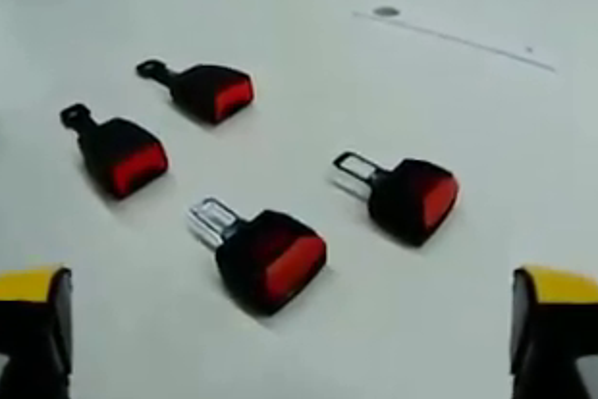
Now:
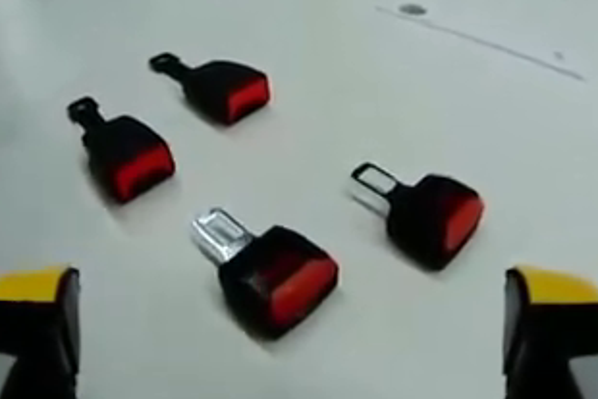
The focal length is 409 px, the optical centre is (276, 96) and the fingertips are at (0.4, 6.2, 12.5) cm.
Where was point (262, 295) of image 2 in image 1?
[257, 275]
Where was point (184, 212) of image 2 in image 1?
[179, 204]
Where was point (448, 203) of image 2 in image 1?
[424, 184]
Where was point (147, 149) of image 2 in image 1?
[141, 148]
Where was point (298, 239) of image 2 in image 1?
[287, 221]
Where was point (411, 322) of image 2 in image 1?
[396, 294]
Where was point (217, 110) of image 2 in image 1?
[204, 111]
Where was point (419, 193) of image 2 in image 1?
[397, 177]
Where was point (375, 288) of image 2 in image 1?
[360, 264]
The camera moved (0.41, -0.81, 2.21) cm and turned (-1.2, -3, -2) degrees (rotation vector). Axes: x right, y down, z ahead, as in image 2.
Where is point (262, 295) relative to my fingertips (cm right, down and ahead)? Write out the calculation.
Same point in image 1: (257, 275)
Lens distortion: too large to triangulate
Depth by eye ~ 17.4 cm
Right of the camera ~ -0.6 cm
Down from the camera ~ 9.3 cm
From the fingertips = (right, down, depth) - fingertips = (-0.6, 9.3, 17.4) - (0.4, 6.2, 12.5) = (-1.0, 3.1, 4.9) cm
Between the fingers? no
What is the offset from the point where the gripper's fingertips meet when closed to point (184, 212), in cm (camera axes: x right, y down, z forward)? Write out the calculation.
Same point in image 1: (179, 204)
Lens distortion: small
With the camera's turn undone = (179, 204) rotated by (1.2, 3, 2) degrees = (198, 191)
Parallax in y = 191 - 212 = -21 px
Pixels from centre = 191 - 96 = 95 px
Depth = (focal length * move down - pixels from centre * move ahead) / parallax = (409 * (-0.81) - 95 * 2.21) / (-21) = (-331.29 - 209.95) / (-21) = -541.24 / (-21) = 25.8 cm
Right of the camera ~ -6.1 cm
Down from the camera ~ 7.7 cm
From the fingertips = (right, down, depth) - fingertips = (-6.1, 7.7, 25.8) - (0.4, 6.2, 12.5) = (-6.5, 1.5, 13.3) cm
Between the fingers? no
